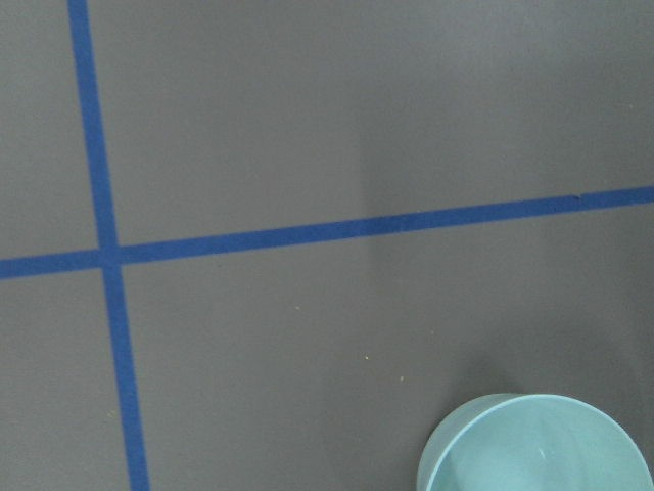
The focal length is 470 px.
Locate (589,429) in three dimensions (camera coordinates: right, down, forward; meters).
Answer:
(0.143, 0.099, 0.258)

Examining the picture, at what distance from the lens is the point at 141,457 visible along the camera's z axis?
25.3 cm

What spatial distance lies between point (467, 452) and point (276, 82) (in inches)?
9.27

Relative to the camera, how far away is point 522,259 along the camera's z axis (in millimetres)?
278

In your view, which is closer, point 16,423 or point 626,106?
point 16,423

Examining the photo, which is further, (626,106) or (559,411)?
(626,106)

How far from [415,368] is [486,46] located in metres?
0.192

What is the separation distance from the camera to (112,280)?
0.830 feet

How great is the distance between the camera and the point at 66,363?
0.818 ft

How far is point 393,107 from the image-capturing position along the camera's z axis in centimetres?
27.2

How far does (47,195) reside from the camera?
0.819 feet

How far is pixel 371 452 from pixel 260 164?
17.3cm

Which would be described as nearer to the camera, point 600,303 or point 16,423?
point 16,423

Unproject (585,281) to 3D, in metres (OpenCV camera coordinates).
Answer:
(0.154, 0.020, 0.282)

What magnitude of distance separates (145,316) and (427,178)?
0.571ft

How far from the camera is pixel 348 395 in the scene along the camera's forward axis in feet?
0.871

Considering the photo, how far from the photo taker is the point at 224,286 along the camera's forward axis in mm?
259

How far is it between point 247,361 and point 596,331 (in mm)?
206

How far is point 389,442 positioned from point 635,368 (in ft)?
0.511

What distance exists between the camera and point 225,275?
25.9 centimetres

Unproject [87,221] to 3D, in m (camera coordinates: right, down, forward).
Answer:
(-0.127, -0.014, 0.252)
